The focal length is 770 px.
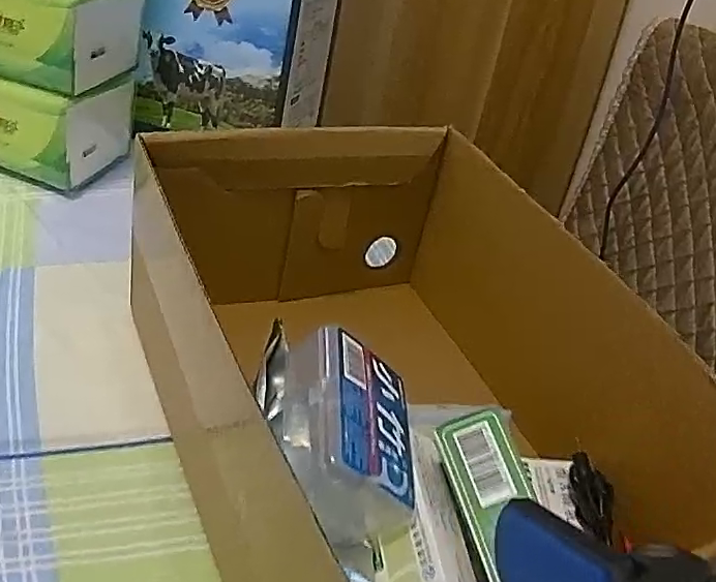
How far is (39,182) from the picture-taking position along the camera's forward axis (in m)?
0.598

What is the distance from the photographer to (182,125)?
679 millimetres

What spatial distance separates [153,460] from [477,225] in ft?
0.838

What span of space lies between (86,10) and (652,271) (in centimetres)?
70.1

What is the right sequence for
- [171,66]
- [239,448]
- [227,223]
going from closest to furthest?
[239,448], [227,223], [171,66]

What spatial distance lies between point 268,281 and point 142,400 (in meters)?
0.129

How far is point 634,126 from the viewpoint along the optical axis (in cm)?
91.4

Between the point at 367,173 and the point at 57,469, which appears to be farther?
the point at 367,173

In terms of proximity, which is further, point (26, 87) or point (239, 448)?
point (26, 87)

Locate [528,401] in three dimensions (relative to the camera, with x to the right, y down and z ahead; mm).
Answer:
(108, 68, 477)

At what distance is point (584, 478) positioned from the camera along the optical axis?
0.401 m

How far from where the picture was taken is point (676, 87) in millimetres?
863

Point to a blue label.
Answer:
(355, 426)

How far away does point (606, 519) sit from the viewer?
1.268 ft

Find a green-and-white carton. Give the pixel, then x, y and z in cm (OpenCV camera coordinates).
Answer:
(479,478), at (5.3, 7.9, 32.2)

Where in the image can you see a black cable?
(593, 488)

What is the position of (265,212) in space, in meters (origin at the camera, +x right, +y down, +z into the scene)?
(-0.059, -0.051, 0.493)

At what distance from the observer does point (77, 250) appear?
54.7 centimetres

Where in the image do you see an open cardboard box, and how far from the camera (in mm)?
(572, 323), 433 mm

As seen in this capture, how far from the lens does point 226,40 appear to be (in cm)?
62.6

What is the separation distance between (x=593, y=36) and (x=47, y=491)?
90.8cm
